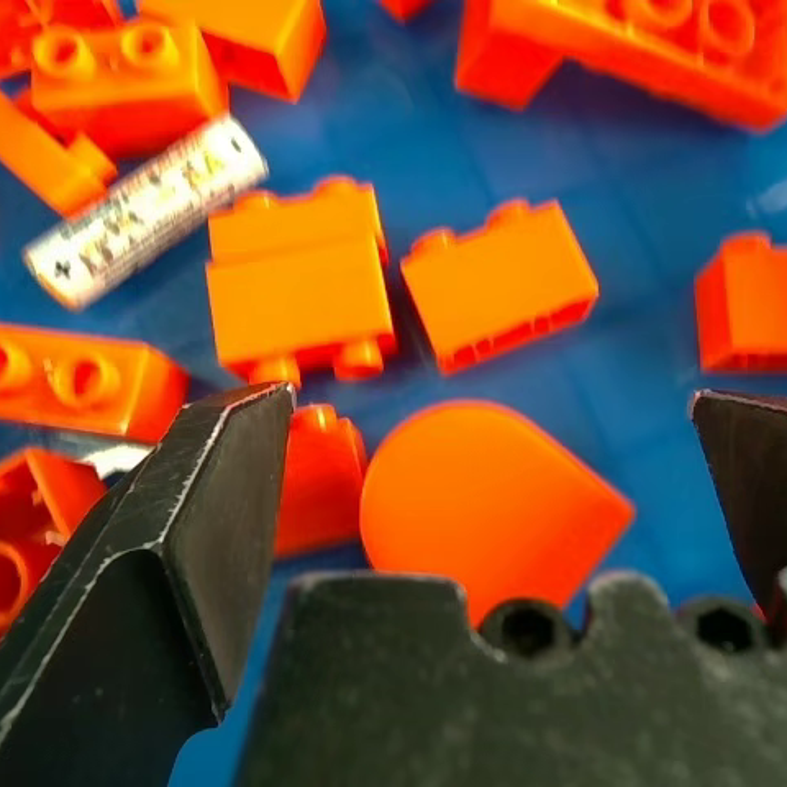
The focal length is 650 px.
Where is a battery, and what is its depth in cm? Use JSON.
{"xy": [90, 253], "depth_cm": 11.8}
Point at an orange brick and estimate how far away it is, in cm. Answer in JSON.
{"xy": [28, 376], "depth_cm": 10.4}
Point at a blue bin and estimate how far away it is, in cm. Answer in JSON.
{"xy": [651, 181], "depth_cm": 13.4}
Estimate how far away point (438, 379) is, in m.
0.124
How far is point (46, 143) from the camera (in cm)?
12.0
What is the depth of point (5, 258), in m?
0.131
